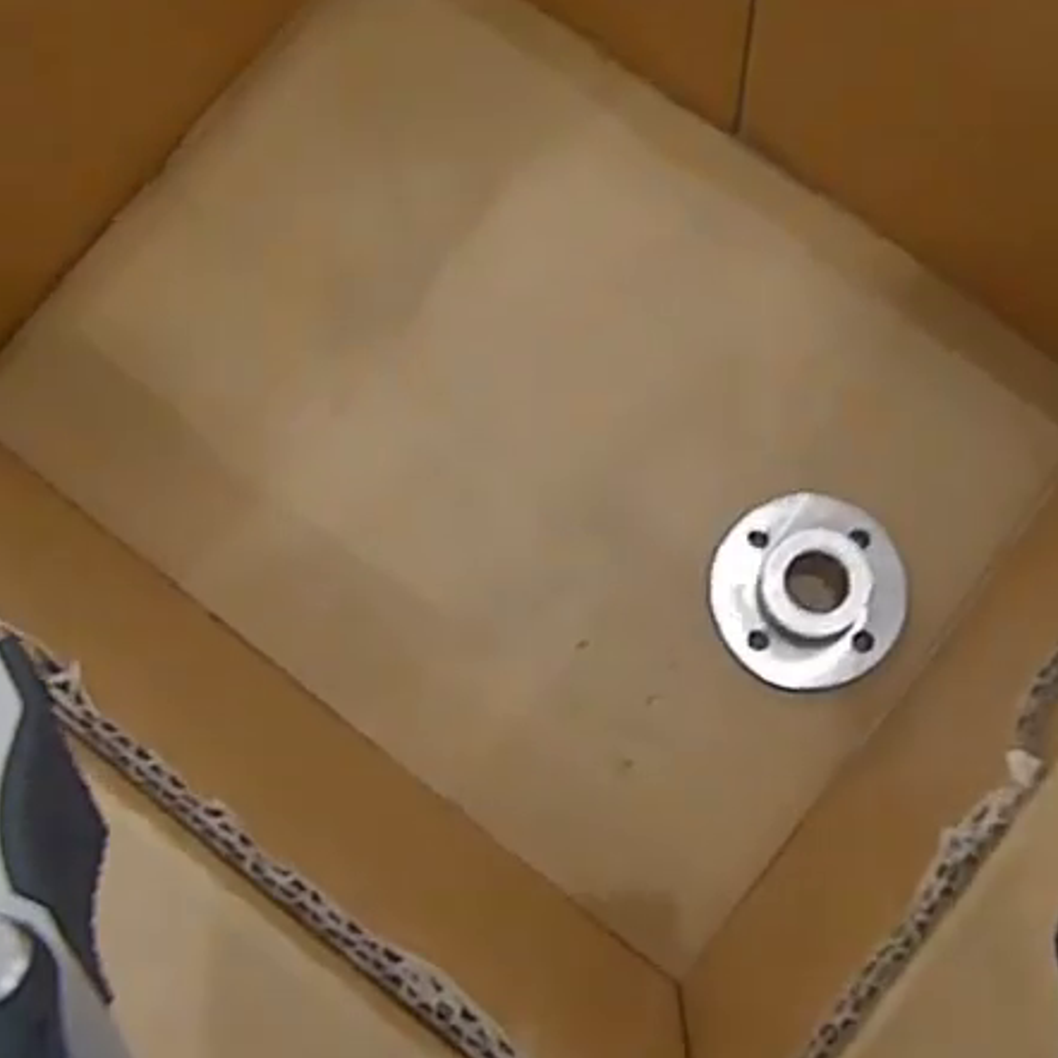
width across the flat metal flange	2.3 in
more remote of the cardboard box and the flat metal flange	The flat metal flange
